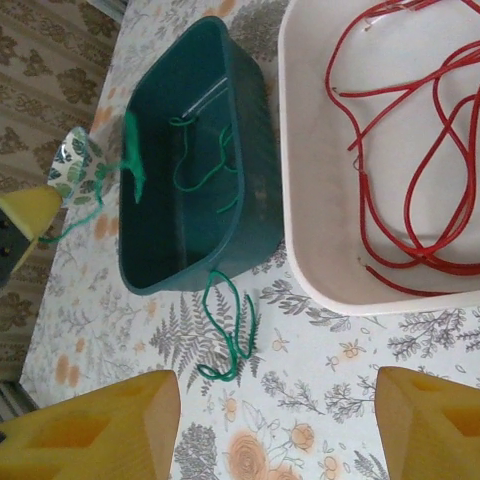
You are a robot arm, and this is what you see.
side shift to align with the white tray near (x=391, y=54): 8.8 cm to the right
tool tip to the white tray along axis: 24.6 cm
